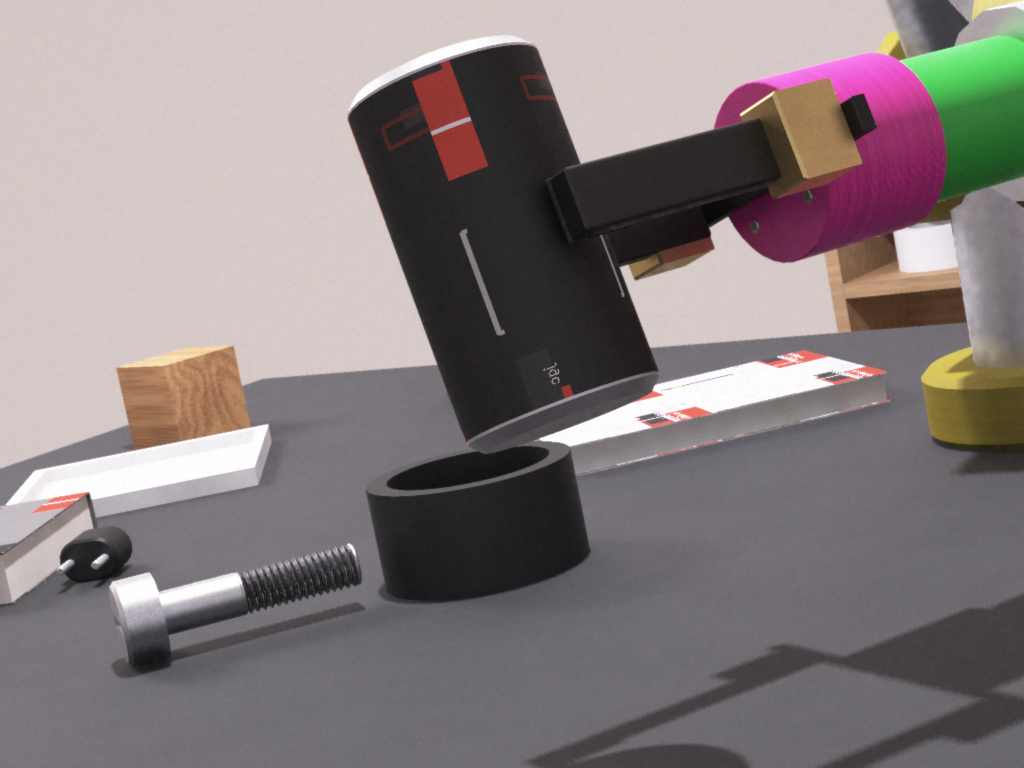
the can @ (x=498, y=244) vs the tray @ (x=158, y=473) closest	can
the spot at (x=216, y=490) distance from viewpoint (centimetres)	138.1
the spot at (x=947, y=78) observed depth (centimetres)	81.0
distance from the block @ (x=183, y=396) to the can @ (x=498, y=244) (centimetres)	89.9
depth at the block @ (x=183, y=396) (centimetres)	157.6
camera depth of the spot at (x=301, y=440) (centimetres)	151.8
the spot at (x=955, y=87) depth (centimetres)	80.8
